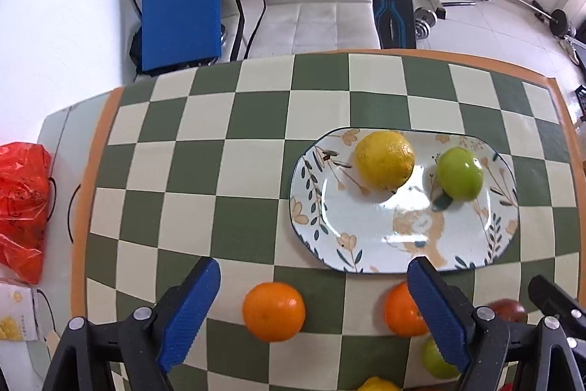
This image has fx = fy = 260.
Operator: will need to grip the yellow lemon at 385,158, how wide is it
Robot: approx. 5.7 centimeters
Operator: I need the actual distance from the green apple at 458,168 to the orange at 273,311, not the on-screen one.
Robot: approx. 23.2 centimeters
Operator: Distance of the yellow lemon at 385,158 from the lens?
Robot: approx. 23.7 centimeters
